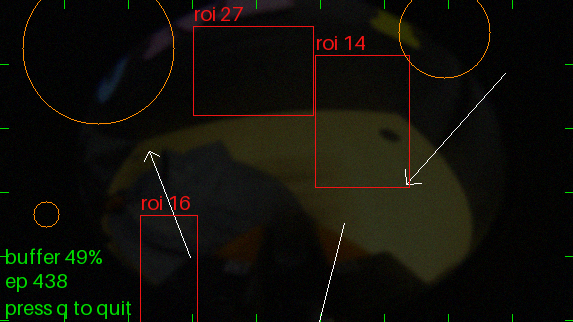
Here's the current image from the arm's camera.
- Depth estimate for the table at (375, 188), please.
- 0.169 meters from the camera.
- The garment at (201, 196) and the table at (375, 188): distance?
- It's about 0.254 meters.
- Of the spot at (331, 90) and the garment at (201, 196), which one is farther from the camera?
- The spot at (331, 90).
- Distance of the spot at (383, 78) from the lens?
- Its depth is about 0.230 meters.
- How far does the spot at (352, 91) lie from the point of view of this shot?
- I'd say 0.285 meters.
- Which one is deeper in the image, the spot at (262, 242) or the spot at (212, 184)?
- The spot at (212, 184) is further away.
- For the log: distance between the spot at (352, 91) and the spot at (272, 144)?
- About 0.250 meters.
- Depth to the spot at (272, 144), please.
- Looks like 0.261 meters.
